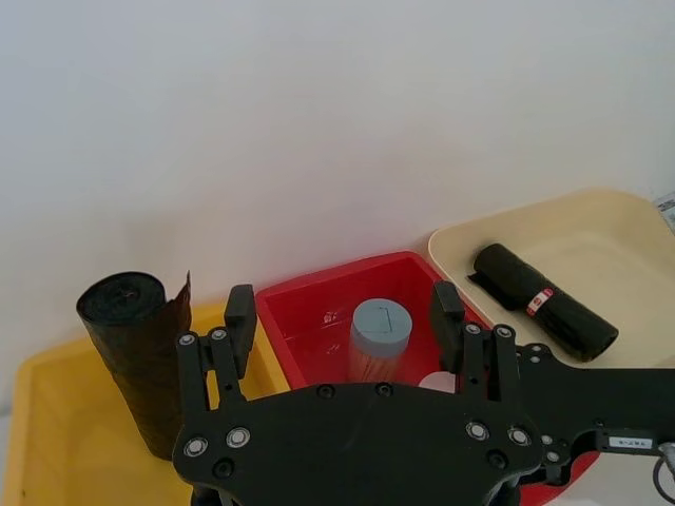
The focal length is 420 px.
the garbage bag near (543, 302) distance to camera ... 468 mm.
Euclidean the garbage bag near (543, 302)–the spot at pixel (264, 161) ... 347 mm.
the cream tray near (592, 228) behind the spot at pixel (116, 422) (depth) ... 265 mm.
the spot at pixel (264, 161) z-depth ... 337 mm.
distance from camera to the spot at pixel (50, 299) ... 315 mm.
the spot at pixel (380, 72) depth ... 346 mm.
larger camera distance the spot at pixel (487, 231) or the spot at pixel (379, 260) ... The spot at pixel (487, 231).
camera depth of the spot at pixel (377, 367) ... 363 mm.
